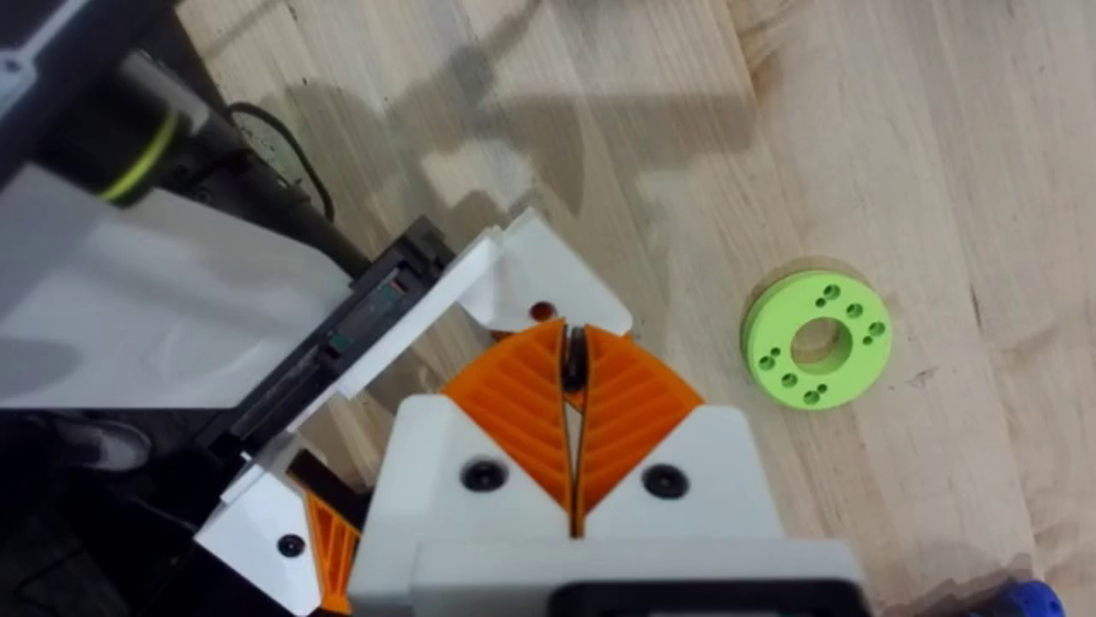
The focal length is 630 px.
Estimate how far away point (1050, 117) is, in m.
0.364
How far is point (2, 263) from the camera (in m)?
0.110
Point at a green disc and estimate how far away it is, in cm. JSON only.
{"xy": [816, 384], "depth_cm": 39.2}
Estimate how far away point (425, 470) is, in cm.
11.7
